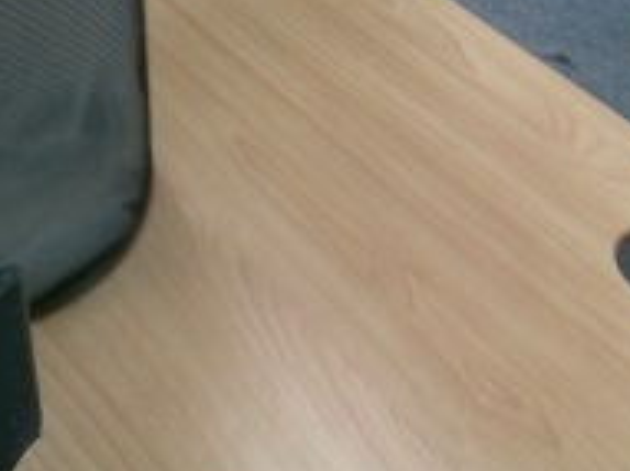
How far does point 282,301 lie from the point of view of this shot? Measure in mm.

Estimated at 387 mm.

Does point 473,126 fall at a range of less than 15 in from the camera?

no

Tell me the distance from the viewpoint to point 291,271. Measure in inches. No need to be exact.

It's 16 in away.

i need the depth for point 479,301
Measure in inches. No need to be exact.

Roughly 16 in from the viewpoint.

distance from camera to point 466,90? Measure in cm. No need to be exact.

The depth is 49 cm.

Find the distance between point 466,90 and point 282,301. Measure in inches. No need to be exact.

Roughly 8 in.

